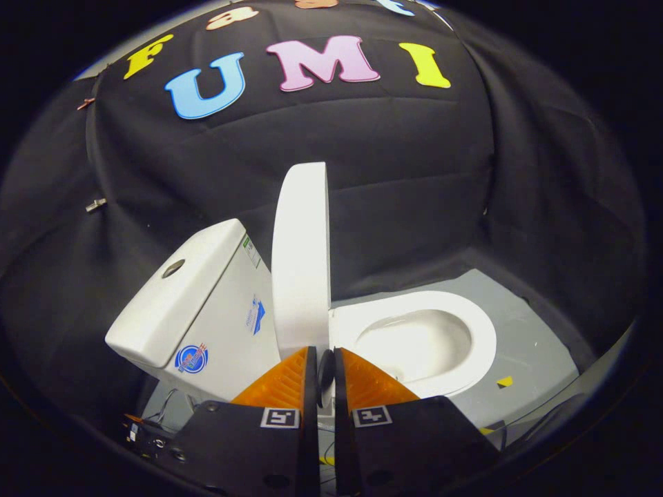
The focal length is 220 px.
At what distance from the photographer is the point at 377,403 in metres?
0.07

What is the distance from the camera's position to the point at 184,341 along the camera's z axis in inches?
7.67

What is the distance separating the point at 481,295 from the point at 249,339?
1.10 m

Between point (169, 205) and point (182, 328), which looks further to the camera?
point (169, 205)

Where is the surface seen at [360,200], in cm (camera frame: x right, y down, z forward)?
(11.6, -22.1, 87.0)

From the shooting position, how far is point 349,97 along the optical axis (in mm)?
611

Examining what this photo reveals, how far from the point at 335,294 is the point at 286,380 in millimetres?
1110

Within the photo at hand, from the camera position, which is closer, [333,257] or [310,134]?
[310,134]

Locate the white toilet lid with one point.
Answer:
(300, 262)

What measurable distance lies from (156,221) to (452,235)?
4.841 feet

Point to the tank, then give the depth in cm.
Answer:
[200,304], 24.6 cm

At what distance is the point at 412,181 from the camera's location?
836 mm

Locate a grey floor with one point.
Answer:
[532,346]

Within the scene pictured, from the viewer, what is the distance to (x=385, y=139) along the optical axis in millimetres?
721

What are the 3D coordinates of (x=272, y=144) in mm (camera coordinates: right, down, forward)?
(-207, -427, 693)

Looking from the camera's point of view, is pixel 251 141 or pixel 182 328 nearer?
pixel 182 328

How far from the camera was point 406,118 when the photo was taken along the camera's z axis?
26.30 inches

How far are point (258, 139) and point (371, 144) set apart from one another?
0.41 metres

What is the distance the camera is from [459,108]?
62.4 centimetres

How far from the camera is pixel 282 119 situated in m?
0.64
